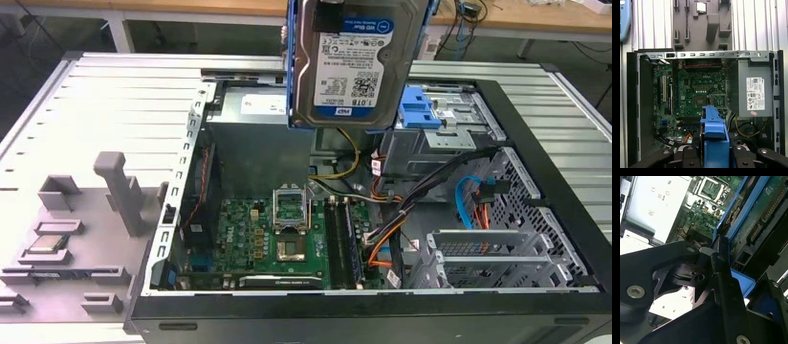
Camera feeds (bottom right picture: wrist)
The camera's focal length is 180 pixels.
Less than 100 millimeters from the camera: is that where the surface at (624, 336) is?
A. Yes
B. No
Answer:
A
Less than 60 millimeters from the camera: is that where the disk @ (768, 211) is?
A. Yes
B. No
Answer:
B
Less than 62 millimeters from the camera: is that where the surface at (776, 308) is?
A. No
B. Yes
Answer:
A
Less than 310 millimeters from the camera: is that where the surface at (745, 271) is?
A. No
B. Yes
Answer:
B
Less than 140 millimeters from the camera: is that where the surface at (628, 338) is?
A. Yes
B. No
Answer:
A
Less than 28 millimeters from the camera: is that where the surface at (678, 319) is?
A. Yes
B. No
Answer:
B
